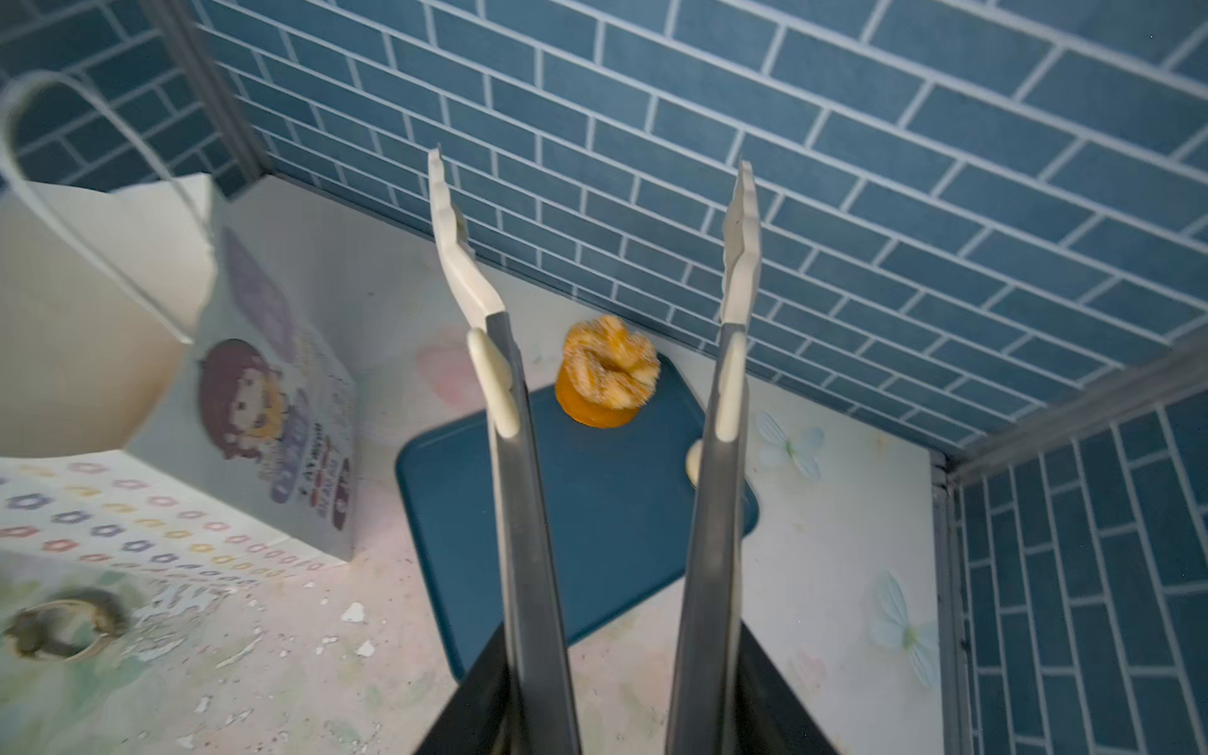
If this photo were printed as a transparency, would the white paper bag at (216, 406) appear on the left or right when viewed face-up?
1. left
2. right
=> 1. left
The white paper bag at (216, 406) gets reached by a sideways scan starting at the image centre if the scan goes which way, left or right?
1. left
2. right
=> 1. left
